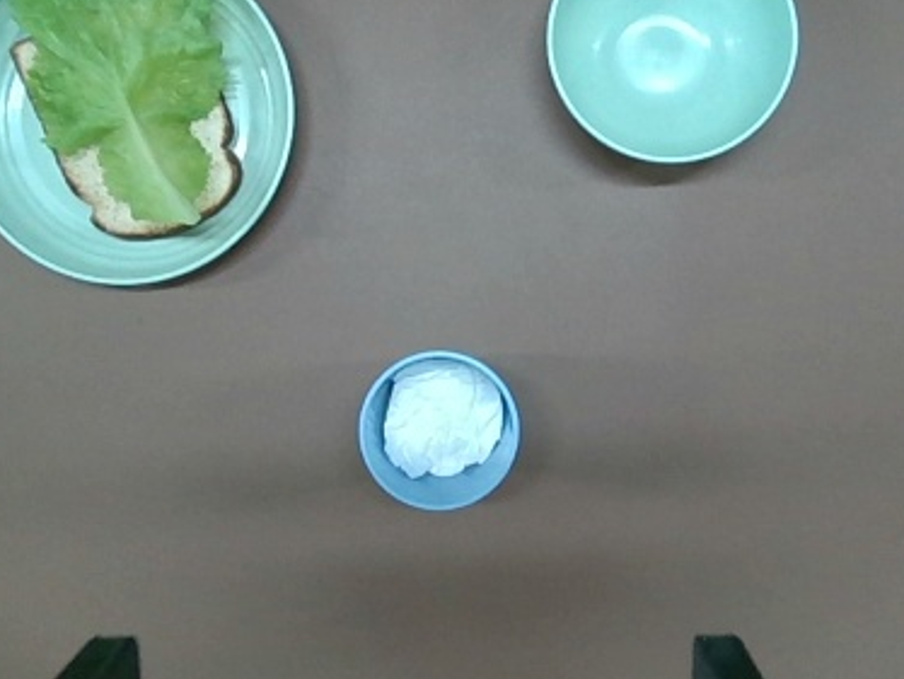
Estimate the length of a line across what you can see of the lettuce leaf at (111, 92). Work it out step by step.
Actual size ≈ 11.4 cm
Edge pixels: (35, 108), (227, 70)
Apparent size = √((227 − 35)² + (108 − 70)²) = 196 px
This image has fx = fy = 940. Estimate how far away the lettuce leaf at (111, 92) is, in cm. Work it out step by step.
Distance from the camera = focal length × actual size ÷ apparent size = 940 × 11.4 ÷ 196 = 54.7 cm
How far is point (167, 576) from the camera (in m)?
0.570
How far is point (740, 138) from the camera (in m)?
0.510
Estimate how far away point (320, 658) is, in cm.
57.0
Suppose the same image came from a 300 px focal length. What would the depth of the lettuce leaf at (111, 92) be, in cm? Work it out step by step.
Distance from the camera = focal length × actual size ÷ apparent size = 300 × 11.4 ÷ 196 = 17.4 cm
